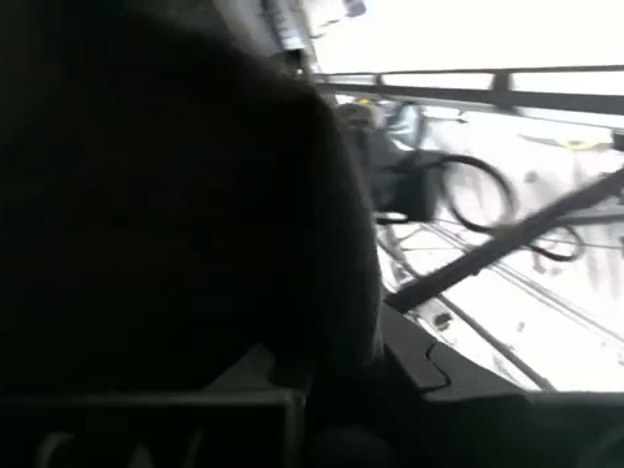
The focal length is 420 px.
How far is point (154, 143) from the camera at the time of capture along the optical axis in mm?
105

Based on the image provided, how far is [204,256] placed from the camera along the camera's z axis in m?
0.107

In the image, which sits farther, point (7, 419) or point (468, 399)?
point (468, 399)

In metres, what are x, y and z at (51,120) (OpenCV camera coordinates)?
(-0.066, -0.029, 0.104)

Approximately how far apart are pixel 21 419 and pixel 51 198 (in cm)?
8.6

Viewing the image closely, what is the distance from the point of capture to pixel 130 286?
0.106 metres

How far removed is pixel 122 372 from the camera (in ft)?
0.348

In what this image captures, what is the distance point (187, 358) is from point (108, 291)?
27 mm

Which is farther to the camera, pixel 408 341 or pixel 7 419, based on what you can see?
pixel 408 341

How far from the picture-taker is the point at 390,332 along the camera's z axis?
80 mm

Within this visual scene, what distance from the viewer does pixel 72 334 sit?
0.348 ft

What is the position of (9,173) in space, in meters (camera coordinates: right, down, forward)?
(-0.077, -0.015, 0.104)

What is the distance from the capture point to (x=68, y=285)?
10.6cm

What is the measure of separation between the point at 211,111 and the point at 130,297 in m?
0.052

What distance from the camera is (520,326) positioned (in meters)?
4.325

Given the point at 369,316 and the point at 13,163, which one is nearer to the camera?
the point at 369,316

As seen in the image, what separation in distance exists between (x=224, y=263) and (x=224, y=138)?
0.103ft

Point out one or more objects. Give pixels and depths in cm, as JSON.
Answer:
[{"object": "grey hat", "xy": [125, 195], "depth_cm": 10.6}]
